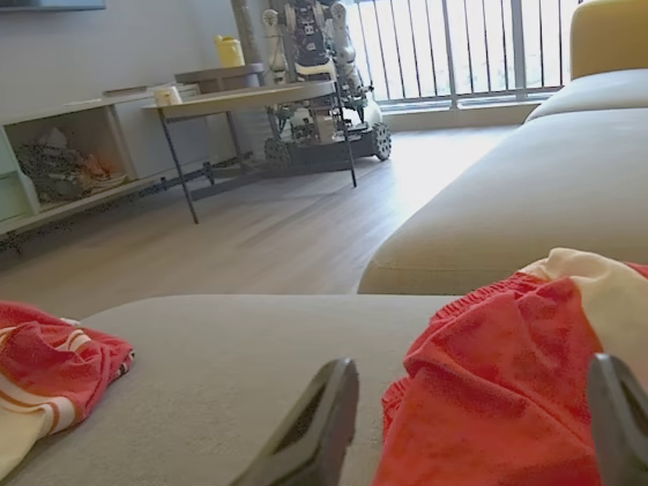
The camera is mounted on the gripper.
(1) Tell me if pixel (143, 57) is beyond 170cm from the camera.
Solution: yep
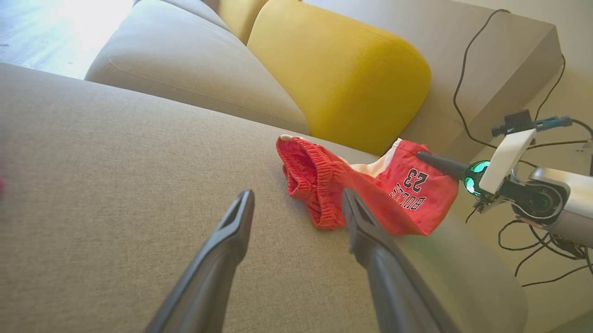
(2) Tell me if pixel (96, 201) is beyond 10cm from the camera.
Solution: yep
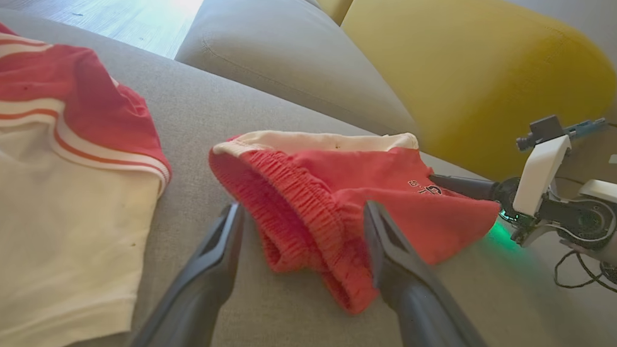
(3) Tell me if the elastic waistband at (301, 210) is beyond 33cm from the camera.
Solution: nope
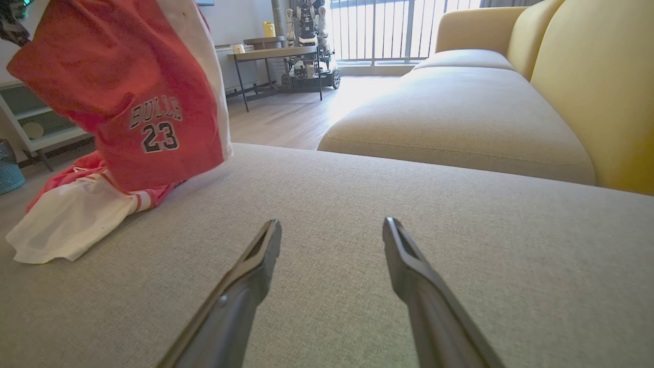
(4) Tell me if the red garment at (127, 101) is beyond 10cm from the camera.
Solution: yep
